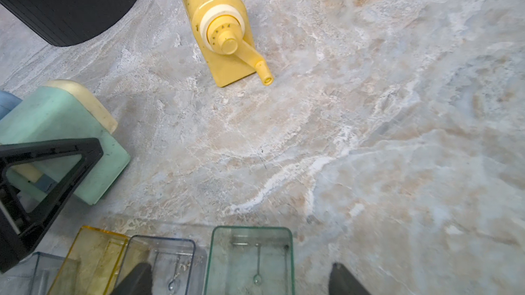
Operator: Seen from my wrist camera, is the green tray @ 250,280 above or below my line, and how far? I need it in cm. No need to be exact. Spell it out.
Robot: seven centimetres down
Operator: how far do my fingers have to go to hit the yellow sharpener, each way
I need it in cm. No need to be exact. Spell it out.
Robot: two centimetres left, seven centimetres up and fourteen centimetres forward
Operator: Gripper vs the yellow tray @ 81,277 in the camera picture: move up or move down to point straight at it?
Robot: down
